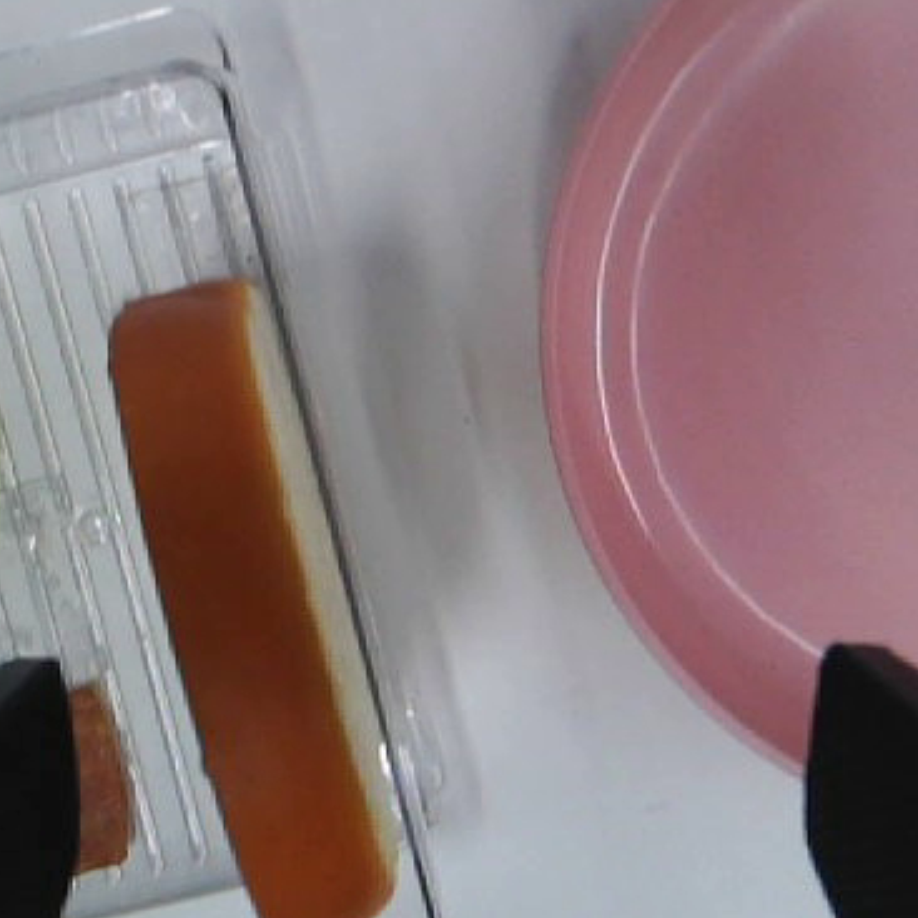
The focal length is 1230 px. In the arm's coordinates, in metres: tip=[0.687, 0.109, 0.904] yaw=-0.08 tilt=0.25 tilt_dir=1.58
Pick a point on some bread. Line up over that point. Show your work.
Bread: at (254, 623)
Where the gripper would land: (439, 463)
Offset right in the picture: about -0.023 m
Offset up in the picture: about 0.000 m
Picture right, in the arm's axes = (cos(yaw), sin(yaw)) = (cos(-0.08), sin(-0.08)) = (0.997, -0.080)
Picture up, in the arm's axes = (-sin(yaw), cos(yaw)) = (0.080, 0.997)
Move = offset right * picture right + offset up * picture up = -0.023 * (0.997, -0.080) + 0.000 * (0.080, 0.997) = (-0.023, 0.002) m
New position = tip + move = (0.687, 0.109) + (-0.023, 0.002) = (0.664, 0.111) m
Distance to move = sqrt((-0.023)^2 + 0.002^2) = 0.023 m
Lined up to begin with (within 0.02 m)? 0.023 >= 0.02, so no
